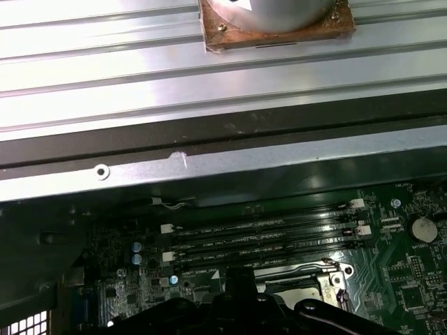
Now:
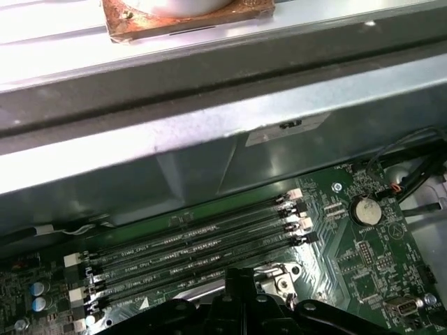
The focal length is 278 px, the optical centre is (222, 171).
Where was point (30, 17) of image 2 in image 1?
[142, 24]
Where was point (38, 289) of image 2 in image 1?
[137, 248]
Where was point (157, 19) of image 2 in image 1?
[248, 34]
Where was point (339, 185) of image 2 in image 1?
[398, 201]
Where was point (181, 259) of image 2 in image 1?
[249, 244]
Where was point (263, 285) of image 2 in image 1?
[319, 278]
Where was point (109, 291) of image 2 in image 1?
[189, 259]
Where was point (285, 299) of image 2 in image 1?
[336, 293]
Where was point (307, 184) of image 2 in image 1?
[368, 196]
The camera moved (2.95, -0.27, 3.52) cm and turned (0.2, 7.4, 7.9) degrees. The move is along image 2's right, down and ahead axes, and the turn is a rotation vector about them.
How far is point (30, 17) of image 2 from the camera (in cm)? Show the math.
In image 1: (142, 24)
Lens distortion: small
With the camera's turn undone = (142, 24) rotated by (-0.2, -7.4, -7.9) degrees = (81, 33)
Shift in x = 81 − 30 = 51 px
Pixels from centre = 81 − 222 = -141 px
Depth = (focal length × move right − pixels from centre × move ahead) / shift = (278 × 2.95 − (-141) × 3.52) / 51 = (820.1 − (-496.32)) / 51 = 1316.42 / 51 = 25.8 cm
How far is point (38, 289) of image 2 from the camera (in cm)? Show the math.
In image 1: (137, 248)
Lens distortion: small
With the camera's turn undone = (137, 248) rotated by (-0.2, -7.4, -7.9) degrees = (108, 267)
Shift in x = 108 − 38 = 70 px
Pixels from centre = 108 − 222 = -114 px
Depth = (focal length × move right − pixels from centre × move ahead) / shift = (278 × 2.95 − (-114) × 3.52) / 70 = (820.1 − (-401.28)) / 70 = 1221.38 / 70 = 17.4 cm
